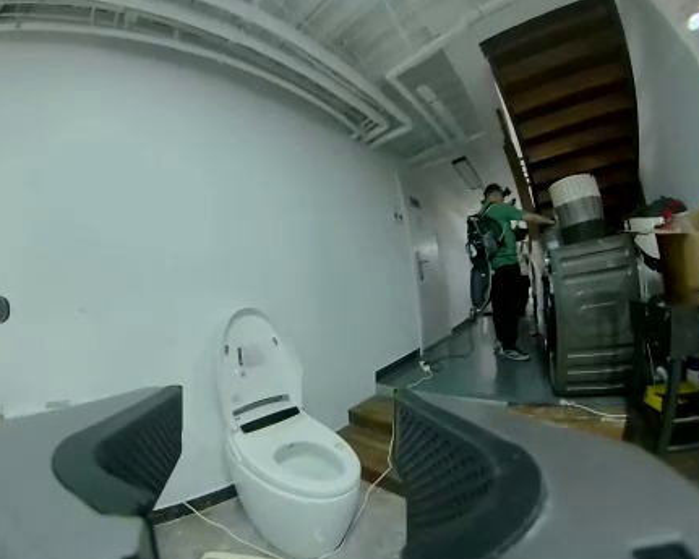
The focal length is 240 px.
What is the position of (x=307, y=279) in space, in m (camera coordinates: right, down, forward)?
(-0.257, 0.001, 1.502)

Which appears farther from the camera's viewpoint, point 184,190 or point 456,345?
point 456,345

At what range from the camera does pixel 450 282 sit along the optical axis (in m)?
3.707

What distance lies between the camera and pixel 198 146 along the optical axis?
1.011 m

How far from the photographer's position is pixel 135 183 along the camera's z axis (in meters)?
0.756

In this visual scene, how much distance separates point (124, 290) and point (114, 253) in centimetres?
16.2

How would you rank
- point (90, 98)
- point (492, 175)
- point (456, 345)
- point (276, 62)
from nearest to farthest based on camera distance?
point (90, 98), point (276, 62), point (456, 345), point (492, 175)

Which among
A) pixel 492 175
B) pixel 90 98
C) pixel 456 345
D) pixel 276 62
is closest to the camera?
pixel 90 98

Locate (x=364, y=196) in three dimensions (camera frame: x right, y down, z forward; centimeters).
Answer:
(14.8, -73.4, 216.3)

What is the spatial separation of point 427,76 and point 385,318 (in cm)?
216.2

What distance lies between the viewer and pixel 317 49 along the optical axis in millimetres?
1172

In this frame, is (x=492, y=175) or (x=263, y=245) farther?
(x=492, y=175)

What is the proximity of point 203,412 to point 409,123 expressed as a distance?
2703mm

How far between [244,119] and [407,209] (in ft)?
6.891

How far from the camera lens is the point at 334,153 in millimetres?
1938

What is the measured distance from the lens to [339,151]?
1.996m

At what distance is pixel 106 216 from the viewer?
655 millimetres

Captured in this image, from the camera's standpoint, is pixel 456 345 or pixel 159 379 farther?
pixel 456 345

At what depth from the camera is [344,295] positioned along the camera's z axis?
1766 mm

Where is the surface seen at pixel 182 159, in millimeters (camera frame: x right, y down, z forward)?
(-793, -607, 939)

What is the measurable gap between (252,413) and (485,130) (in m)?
3.381

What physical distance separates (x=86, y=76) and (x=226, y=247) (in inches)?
46.91

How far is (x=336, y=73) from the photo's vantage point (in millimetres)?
1445
